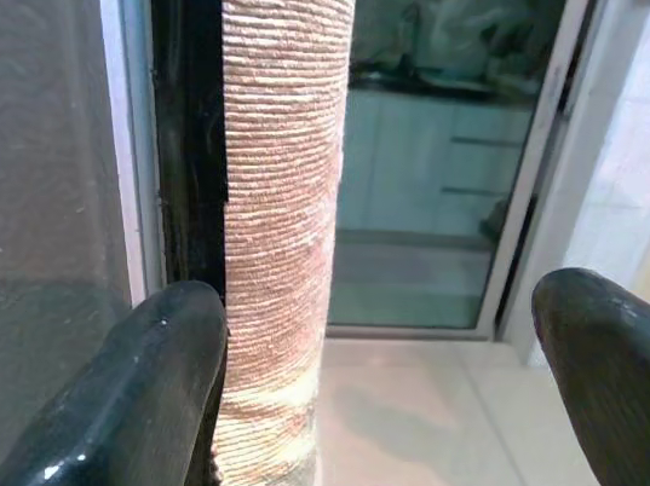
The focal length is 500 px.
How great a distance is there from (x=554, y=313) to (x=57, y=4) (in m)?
0.100

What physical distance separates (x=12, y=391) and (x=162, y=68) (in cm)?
7.8

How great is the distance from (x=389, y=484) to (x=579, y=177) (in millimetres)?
830

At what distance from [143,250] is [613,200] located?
128.6cm

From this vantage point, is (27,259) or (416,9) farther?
(416,9)

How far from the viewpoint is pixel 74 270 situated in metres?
0.101

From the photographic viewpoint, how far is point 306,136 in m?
0.095

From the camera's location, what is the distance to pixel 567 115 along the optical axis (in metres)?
1.195

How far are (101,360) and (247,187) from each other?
0.129 feet

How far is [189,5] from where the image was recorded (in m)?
0.089

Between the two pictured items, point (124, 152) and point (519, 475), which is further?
point (519, 475)

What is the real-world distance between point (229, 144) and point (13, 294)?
55 millimetres

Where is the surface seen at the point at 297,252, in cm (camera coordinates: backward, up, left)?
(-10.6, -0.2, 0.6)

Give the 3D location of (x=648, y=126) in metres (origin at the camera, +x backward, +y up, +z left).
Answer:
(-1.089, 0.263, -0.727)

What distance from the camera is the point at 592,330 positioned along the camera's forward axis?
0.255 feet

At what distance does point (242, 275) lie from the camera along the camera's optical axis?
0.331 feet

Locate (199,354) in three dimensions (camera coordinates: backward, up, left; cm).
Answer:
(-9.1, -2.1, 2.3)

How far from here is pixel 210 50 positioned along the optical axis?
0.292 ft

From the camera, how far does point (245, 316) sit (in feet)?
0.347

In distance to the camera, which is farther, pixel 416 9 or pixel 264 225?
pixel 416 9

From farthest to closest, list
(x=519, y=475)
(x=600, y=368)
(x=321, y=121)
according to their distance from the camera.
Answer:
(x=519, y=475)
(x=321, y=121)
(x=600, y=368)

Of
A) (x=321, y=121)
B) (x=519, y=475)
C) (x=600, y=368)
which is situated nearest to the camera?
(x=600, y=368)

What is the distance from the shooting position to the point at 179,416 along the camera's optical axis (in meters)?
0.078
